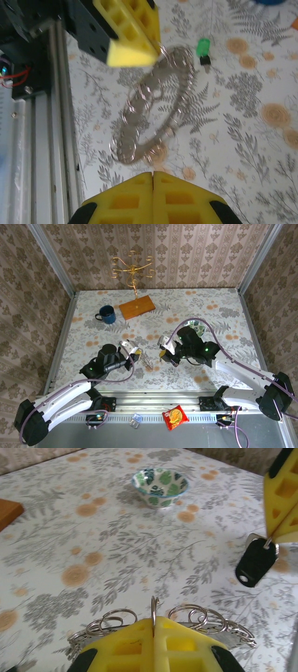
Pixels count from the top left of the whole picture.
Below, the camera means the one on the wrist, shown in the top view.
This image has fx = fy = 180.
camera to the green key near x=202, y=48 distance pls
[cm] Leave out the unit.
33.5
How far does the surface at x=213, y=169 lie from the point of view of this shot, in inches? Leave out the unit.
9.9
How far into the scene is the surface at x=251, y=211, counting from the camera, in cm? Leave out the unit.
22.8
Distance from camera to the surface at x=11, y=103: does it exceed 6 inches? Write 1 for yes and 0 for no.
1
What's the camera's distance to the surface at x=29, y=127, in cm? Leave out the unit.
30.8
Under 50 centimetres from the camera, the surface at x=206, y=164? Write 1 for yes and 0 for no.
1
